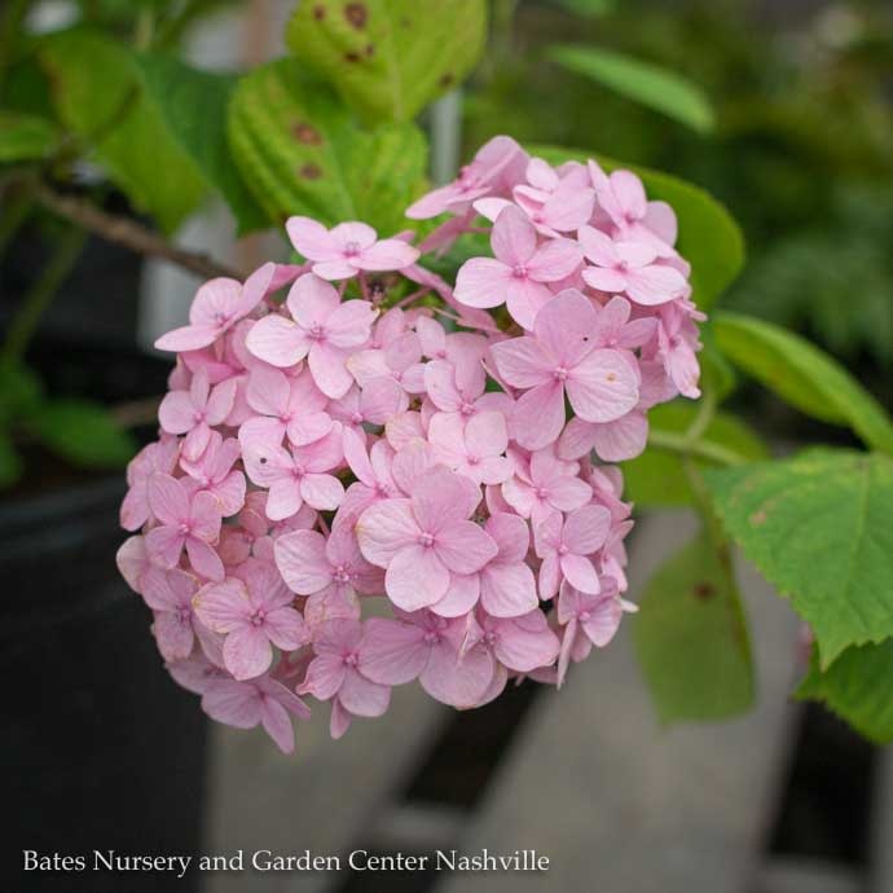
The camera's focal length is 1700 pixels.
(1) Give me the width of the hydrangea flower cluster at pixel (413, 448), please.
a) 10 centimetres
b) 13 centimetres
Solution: b) 13 centimetres
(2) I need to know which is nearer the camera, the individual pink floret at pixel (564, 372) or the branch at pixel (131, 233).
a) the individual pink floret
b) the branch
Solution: a) the individual pink floret
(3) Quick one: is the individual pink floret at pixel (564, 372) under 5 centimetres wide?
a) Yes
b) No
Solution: a) Yes
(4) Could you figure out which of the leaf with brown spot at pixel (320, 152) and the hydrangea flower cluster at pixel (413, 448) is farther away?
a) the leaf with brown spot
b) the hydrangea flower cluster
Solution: a) the leaf with brown spot
